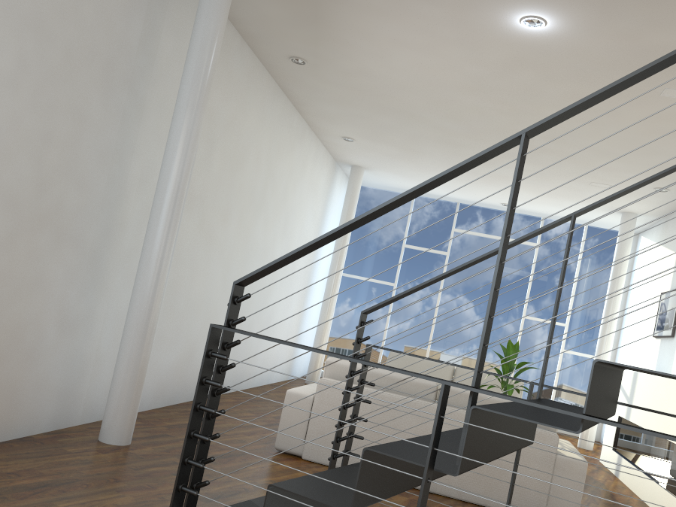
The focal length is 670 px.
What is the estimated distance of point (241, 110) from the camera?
14.9ft

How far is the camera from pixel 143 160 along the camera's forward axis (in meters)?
3.45

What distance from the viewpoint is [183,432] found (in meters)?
3.60

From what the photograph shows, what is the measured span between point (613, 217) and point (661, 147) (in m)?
2.52

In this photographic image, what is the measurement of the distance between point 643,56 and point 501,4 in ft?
2.67

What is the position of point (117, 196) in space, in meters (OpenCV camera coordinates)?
(-1.07, -0.27, 3.28)

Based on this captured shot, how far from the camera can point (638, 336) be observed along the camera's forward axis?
6.60 m

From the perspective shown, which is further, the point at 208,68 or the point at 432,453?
the point at 208,68

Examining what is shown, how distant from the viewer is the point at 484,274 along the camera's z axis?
7.89 meters

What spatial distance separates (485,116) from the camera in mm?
4792

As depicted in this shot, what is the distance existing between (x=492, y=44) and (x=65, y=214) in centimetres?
235

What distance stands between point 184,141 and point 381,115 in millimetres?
2438

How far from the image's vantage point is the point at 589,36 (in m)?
3.31

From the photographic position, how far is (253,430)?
405cm

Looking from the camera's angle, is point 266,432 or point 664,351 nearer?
point 266,432

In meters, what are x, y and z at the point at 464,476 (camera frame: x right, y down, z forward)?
(0.65, 1.14, 3.36)

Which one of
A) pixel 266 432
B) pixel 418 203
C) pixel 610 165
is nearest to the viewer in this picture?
pixel 266 432

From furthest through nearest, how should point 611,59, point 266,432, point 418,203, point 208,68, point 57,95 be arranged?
point 418,203, point 266,432, point 611,59, point 208,68, point 57,95

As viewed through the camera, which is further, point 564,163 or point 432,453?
point 564,163

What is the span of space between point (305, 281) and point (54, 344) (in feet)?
13.5

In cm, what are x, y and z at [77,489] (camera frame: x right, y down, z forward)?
(-93, 84, 238)

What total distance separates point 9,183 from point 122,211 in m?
0.81

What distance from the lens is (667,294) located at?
5851mm
